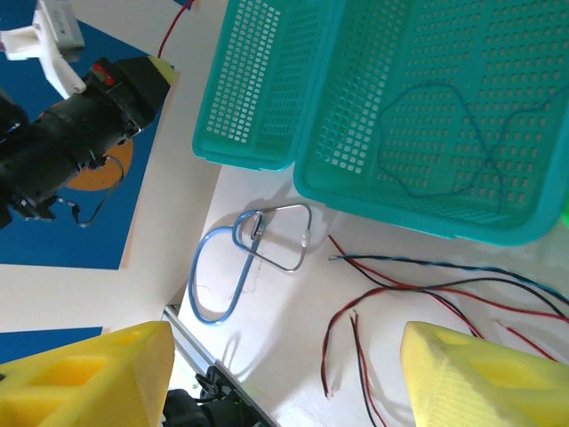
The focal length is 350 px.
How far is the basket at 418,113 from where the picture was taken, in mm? 426
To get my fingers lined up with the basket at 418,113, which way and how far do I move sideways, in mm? 161 to the right
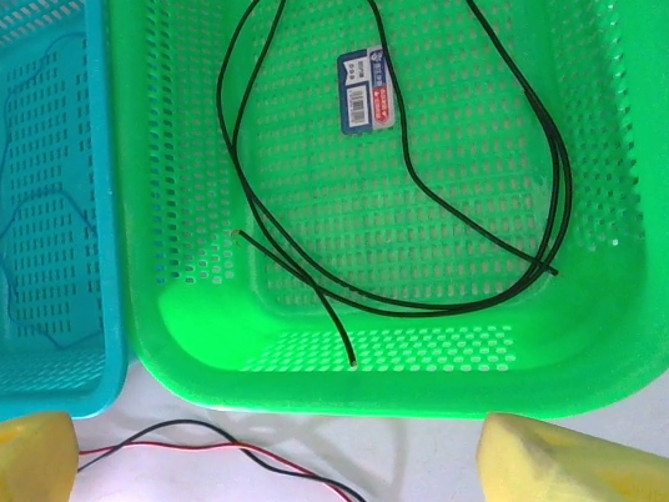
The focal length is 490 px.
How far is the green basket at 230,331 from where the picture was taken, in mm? 305
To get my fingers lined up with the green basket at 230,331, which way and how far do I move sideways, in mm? 28 to the left
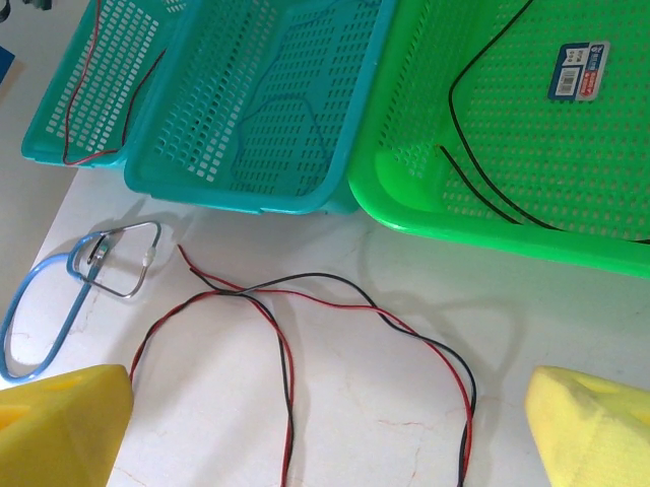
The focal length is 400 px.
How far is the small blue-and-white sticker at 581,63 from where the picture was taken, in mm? 323
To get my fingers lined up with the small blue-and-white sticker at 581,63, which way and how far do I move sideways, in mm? 207 to the right
